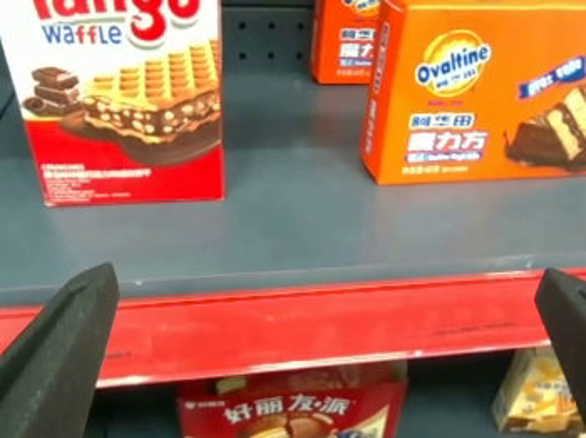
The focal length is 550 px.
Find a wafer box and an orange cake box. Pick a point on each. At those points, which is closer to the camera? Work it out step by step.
Wafer box: pixel (114, 59), depth: about 25.3 cm
Orange cake box: pixel (519, 86), depth: about 29.9 cm
Depths: 25.3 < 29.9
Closer: wafer box
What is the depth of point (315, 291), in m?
0.256
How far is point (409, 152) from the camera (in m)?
0.315
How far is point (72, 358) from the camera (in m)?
0.098
